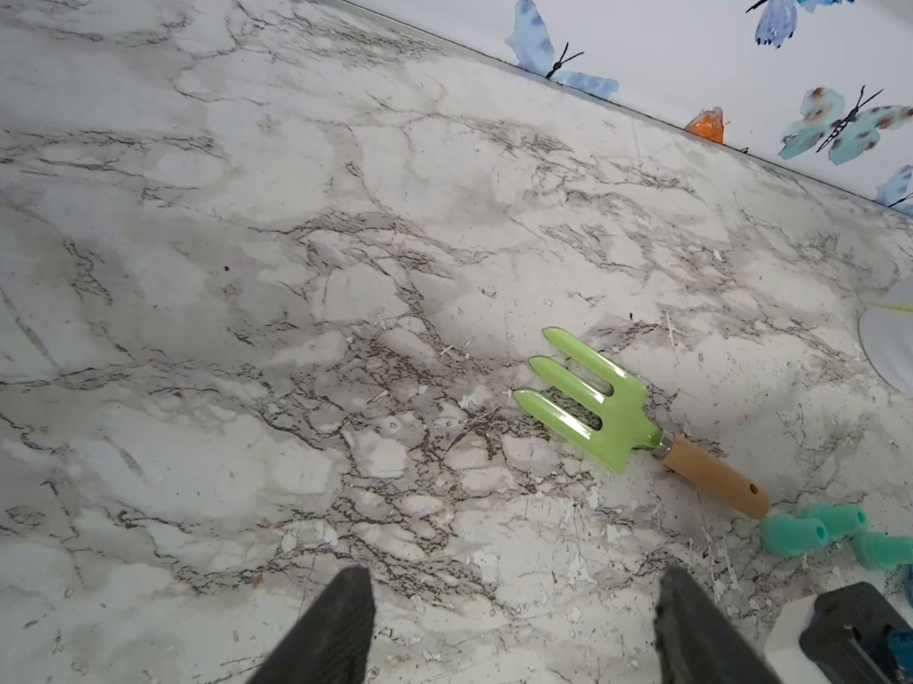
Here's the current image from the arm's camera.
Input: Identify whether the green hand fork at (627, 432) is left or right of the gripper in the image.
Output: Right
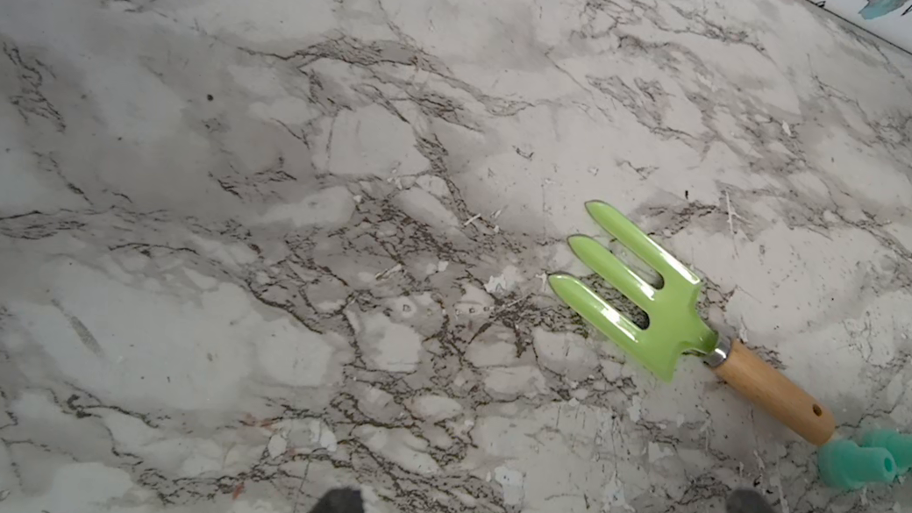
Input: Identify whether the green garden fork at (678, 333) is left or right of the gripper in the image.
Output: Right
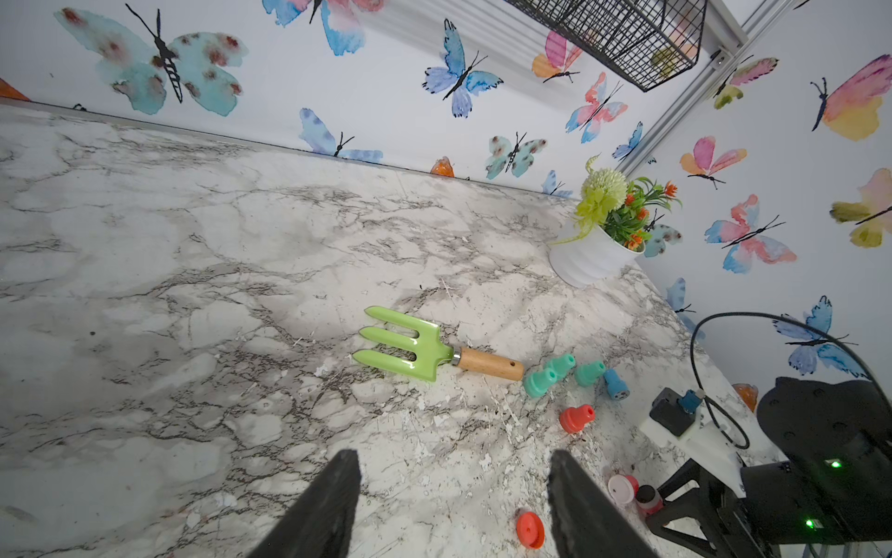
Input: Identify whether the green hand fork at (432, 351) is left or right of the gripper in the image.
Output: Left
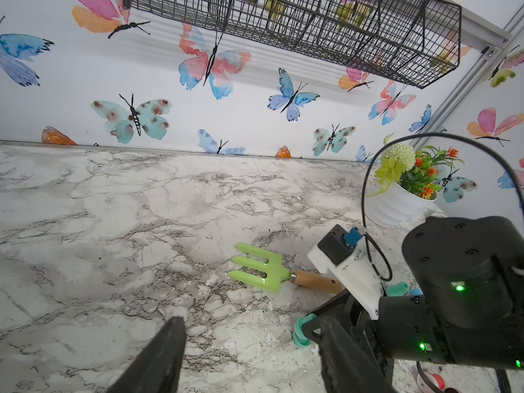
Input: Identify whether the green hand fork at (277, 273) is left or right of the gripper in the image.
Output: Right
